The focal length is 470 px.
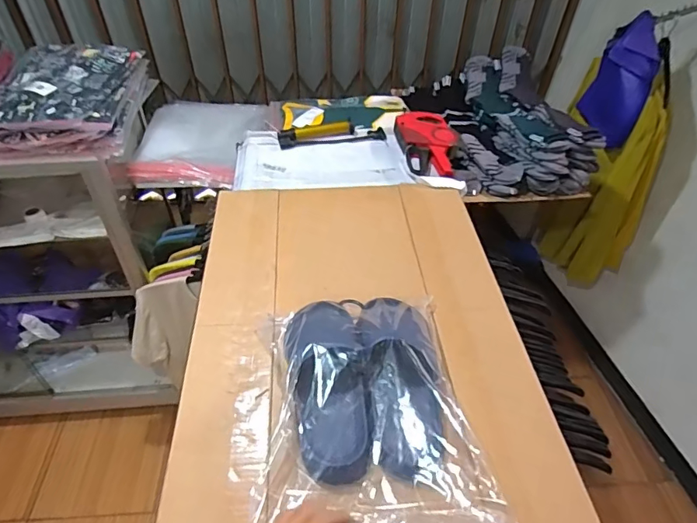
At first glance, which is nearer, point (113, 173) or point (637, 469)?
point (113, 173)

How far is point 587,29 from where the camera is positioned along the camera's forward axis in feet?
6.52

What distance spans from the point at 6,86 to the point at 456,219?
102.0 cm

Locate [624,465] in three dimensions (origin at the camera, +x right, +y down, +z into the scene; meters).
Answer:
(0.891, 0.659, 1.542)

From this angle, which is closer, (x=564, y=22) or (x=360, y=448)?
(x=360, y=448)

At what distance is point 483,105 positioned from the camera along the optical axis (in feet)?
4.57

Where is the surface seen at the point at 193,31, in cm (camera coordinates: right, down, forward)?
(-66.2, -98.2, 202.3)

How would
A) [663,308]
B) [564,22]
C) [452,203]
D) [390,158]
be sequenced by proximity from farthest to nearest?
[564,22], [663,308], [390,158], [452,203]

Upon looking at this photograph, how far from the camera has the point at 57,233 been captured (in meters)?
1.13

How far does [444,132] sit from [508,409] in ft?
2.25

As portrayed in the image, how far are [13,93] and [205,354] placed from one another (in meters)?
0.77

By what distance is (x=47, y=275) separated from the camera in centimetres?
148.9

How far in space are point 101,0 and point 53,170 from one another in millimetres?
1287

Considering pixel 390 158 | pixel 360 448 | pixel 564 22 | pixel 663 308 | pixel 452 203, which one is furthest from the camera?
pixel 564 22

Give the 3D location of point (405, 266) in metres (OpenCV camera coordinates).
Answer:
(0.099, 0.010, 0.835)

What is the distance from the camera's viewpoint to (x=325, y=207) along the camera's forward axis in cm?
95.7

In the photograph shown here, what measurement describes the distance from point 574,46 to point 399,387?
2017 mm

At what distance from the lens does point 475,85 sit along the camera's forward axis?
1.43 meters

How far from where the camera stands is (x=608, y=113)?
1481mm

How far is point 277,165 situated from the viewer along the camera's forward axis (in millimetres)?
1077

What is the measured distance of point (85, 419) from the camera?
62.84 inches

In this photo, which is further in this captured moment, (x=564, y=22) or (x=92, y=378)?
(x=564, y=22)

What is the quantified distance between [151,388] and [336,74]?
60.29 inches
